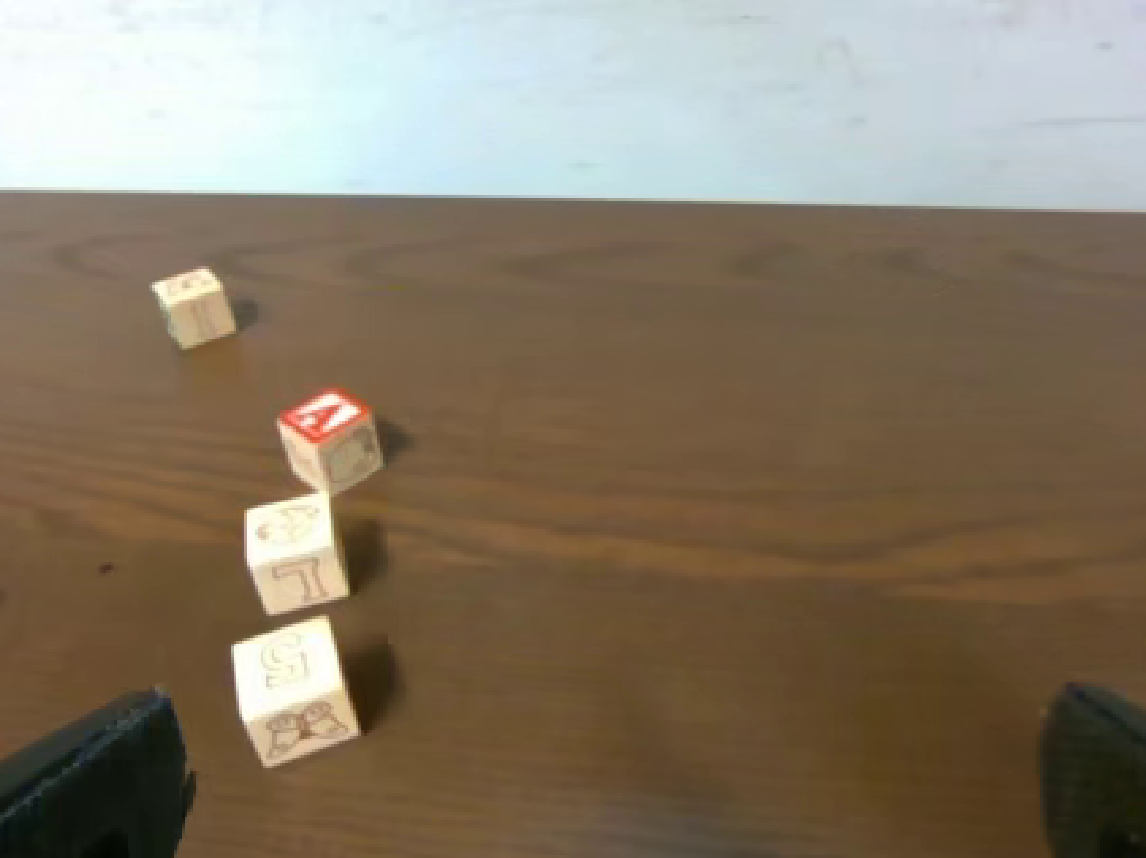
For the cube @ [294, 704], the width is 3.1 cm.
